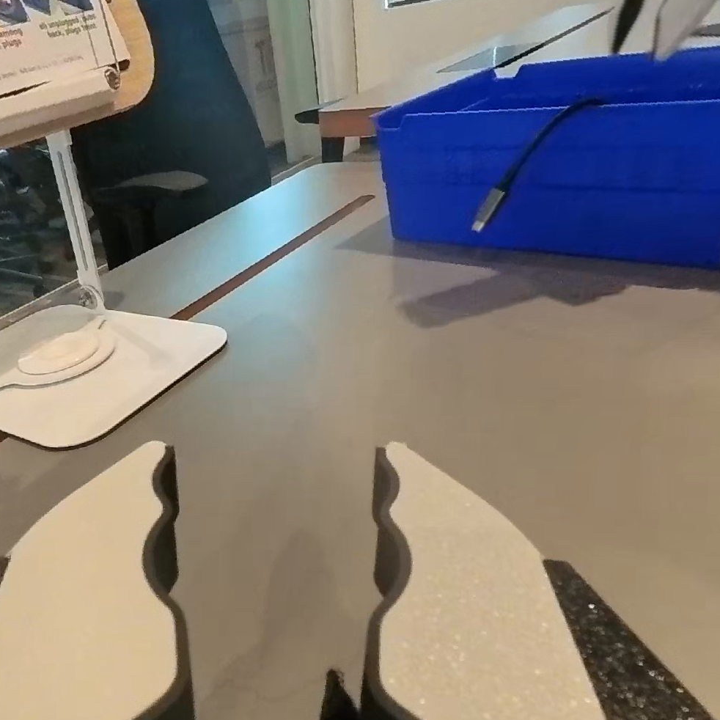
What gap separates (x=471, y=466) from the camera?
0.969ft

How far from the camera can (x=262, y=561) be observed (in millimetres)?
244

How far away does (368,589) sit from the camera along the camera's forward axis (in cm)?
22.8

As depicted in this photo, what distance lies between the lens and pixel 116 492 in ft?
0.324

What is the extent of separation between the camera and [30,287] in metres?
2.791

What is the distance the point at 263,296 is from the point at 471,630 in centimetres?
45.8

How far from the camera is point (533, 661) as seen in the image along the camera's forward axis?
0.073 metres

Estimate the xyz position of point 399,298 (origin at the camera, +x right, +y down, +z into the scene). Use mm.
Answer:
(26, -39, 485)

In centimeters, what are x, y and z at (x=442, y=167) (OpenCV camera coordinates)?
(6.0, -14.2, 53.8)

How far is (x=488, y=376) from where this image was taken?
0.370m

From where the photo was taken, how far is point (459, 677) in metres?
0.069

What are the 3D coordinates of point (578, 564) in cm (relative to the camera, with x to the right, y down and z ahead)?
(8.5, 8.4, 23.5)

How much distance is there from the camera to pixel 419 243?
0.585 meters
